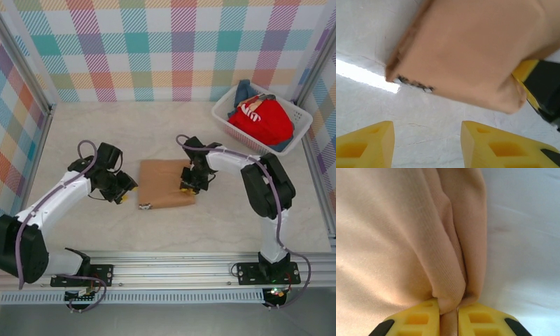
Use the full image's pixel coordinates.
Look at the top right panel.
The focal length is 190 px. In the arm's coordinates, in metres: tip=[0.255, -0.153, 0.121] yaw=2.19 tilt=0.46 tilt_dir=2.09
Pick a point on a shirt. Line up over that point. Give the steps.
Shirt: pixel (491, 30)
Spot straight below the gripper: (376, 49)
Error right in the image ~ 0.124 m
Error up in the image ~ 0.004 m
Image right, in the arm's axes = (cos(yaw), sin(yaw)) = (cos(2.19), sin(2.19)) = (-0.580, 0.814)
Image up, in the arm's axes = (-sin(yaw), cos(yaw)) = (-0.814, -0.580)
Move = error right * image right + error up * image up = 0.124 * (-0.580, 0.814) + 0.004 * (-0.814, -0.580) = (-0.075, 0.099) m
Target = tip + move = (0.255, -0.153) + (-0.075, 0.099) = (0.180, -0.054) m
Length of the move = sqrt((-0.075)**2 + 0.099**2) = 0.124 m
Lined up already (within 0.02 m)? 0.124 >= 0.02, so no
